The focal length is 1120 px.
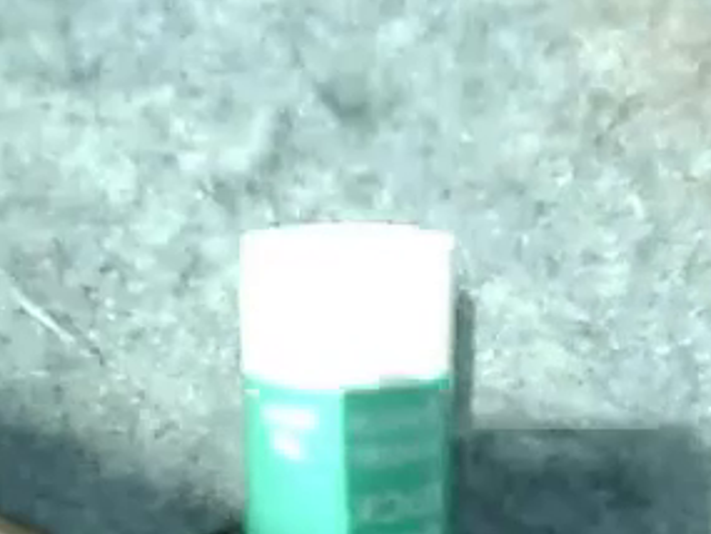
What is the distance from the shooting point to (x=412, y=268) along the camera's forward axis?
107mm

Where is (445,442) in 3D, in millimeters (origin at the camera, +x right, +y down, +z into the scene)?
(9, 18, 112)

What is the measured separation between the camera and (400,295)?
10.7 cm

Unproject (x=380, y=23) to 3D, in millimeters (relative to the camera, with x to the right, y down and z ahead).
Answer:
(3, -26, 123)

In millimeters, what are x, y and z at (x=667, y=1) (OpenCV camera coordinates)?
(33, -28, 121)

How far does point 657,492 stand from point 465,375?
2.8cm

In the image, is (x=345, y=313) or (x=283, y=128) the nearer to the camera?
(x=345, y=313)

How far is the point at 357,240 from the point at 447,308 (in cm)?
1.2

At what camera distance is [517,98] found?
12.4 cm

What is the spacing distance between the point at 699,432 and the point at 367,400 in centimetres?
4.7

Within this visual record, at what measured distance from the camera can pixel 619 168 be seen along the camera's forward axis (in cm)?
12.5

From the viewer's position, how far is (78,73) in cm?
12.6

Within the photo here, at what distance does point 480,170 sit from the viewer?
0.13 m

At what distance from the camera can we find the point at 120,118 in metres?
0.13

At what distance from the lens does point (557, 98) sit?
0.12 metres

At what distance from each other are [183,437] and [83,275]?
22 mm

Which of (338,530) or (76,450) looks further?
(76,450)

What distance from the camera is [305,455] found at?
108mm

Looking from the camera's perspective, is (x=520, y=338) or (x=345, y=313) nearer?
(x=345, y=313)

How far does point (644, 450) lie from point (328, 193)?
49 millimetres
